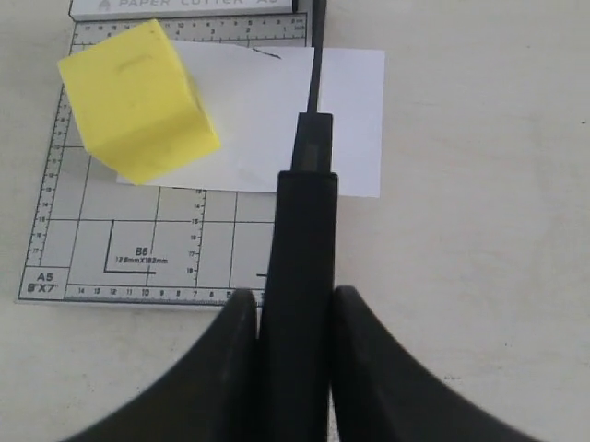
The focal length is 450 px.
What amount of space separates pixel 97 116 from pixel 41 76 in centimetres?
17.4

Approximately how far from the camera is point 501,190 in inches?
11.60

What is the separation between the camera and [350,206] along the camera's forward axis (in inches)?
11.99

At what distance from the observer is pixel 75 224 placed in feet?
0.93

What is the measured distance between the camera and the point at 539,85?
1.022ft

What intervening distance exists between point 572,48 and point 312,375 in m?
0.33

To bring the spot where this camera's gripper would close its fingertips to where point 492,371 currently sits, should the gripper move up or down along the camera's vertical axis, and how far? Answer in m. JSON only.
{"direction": "down", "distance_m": 0.067}

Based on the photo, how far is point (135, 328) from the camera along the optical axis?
300 millimetres

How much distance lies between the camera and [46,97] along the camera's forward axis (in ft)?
1.18

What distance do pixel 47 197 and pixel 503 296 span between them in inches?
11.42

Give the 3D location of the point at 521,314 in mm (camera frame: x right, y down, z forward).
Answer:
(135, 67, 272)

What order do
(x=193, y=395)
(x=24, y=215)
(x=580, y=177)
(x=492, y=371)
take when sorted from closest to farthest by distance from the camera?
(x=193, y=395) → (x=492, y=371) → (x=580, y=177) → (x=24, y=215)

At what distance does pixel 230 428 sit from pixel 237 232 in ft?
0.69

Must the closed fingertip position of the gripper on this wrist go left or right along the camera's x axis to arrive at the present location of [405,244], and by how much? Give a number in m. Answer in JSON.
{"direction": "right", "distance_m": 0.072}

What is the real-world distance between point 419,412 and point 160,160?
234mm

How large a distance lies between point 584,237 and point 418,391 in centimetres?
26.2

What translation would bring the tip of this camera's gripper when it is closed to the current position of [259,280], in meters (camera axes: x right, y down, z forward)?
(-0.019, 0.014, 0.140)

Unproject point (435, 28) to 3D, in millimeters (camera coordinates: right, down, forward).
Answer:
(104, -127, 335)

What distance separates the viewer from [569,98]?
0.31m

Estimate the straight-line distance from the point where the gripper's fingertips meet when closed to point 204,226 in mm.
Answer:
163

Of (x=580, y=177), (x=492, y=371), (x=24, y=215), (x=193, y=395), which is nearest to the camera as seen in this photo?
(x=193, y=395)

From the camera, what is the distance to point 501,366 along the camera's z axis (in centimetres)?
26.5

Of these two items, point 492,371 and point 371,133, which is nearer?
point 492,371

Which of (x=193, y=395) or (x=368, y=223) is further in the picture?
(x=368, y=223)

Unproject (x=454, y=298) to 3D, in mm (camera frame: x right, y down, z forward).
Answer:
(98, 60, 279)

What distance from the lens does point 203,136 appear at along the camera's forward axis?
27.0 cm
